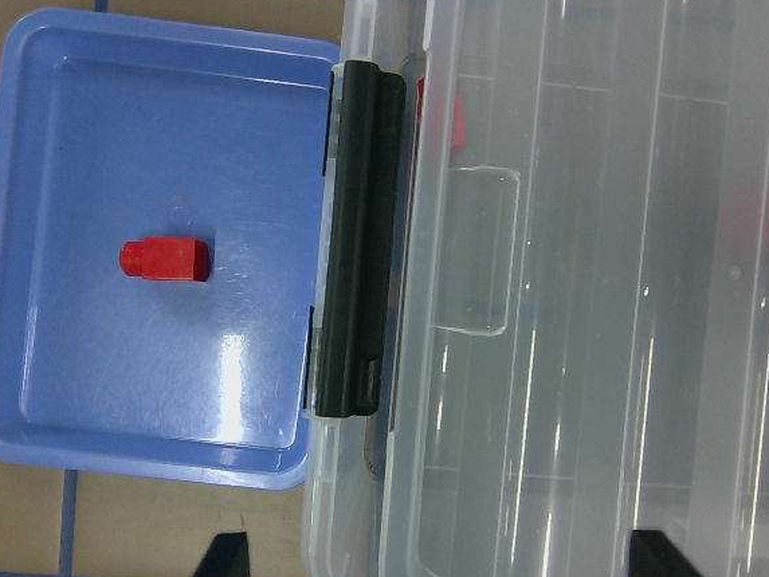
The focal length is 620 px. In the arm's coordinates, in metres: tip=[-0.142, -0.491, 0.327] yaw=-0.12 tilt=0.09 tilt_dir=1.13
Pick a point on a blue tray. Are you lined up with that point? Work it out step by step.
Blue tray: at (141, 128)
Going straight down, the gripper lands at: (399, 378)
Offset right in the image ≈ -0.197 m
Offset up in the image ≈ 0.196 m
Image right, in the arm's axes = (cos(yaw), sin(yaw)) = (cos(-0.12), sin(-0.12)) = (0.993, -0.120)
Image up, in the arm's axes = (-sin(yaw), cos(yaw)) = (0.120, 0.993)
Move = offset right × image right + offset up × image up = -0.197 × (0.993, -0.120) + 0.196 × (0.120, 0.993) = (-0.172, 0.218) m
New position = tip + move = (-0.142, -0.491) + (-0.172, 0.218) = (-0.314, -0.273) m
Length of the move = √((-0.172)² + 0.218²) = 0.278 m
Lined up (within 0.02 m)? 0.278 ≥ 0.02, so no
